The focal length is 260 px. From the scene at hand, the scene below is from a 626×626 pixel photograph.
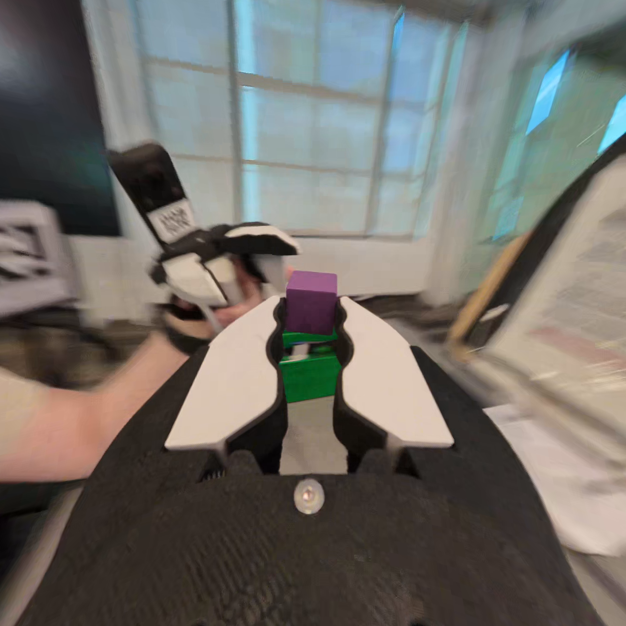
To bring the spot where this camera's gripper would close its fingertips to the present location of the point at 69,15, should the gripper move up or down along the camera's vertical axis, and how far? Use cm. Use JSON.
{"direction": "up", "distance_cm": 104.5}

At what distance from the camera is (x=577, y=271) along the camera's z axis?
347mm

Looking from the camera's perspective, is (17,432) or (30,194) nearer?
(17,432)

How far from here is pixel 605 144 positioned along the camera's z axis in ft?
11.653

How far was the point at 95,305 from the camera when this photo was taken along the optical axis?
235.2 centimetres

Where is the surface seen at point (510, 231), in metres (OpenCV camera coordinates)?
(2.791, -1.152, 3.719)

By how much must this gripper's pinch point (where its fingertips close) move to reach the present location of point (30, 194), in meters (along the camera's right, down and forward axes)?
(-1.138, -0.472, 0.914)

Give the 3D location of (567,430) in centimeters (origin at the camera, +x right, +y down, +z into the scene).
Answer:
(29.5, 13.6, 30.4)

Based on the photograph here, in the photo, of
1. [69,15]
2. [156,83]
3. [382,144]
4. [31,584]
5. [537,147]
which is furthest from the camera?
[537,147]

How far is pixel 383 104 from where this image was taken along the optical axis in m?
2.748

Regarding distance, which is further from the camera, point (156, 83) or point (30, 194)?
point (156, 83)

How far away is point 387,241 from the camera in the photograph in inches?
128.22

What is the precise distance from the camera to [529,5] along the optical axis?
2154mm

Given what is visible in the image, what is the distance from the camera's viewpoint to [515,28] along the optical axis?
7.777 ft

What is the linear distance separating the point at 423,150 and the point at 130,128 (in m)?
2.945

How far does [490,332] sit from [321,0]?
3.339 m

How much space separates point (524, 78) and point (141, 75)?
3.576 meters

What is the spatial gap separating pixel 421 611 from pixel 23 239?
100.4 cm

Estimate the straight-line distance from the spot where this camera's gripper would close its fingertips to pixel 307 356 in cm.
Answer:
52.5

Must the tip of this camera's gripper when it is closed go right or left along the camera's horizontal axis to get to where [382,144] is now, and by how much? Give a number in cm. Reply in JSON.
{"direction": "right", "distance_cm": 77.2}

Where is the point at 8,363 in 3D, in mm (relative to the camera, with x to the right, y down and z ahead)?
(-1979, 328, 1708)

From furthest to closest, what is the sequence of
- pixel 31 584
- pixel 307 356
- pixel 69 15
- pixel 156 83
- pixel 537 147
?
pixel 537 147 → pixel 156 83 → pixel 69 15 → pixel 307 356 → pixel 31 584

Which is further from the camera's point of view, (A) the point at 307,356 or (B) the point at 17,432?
(A) the point at 307,356

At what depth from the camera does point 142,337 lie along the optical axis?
2.159 metres

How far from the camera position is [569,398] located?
31.9 centimetres

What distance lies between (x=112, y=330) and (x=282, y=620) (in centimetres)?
280.6

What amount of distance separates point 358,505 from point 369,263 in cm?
338.4
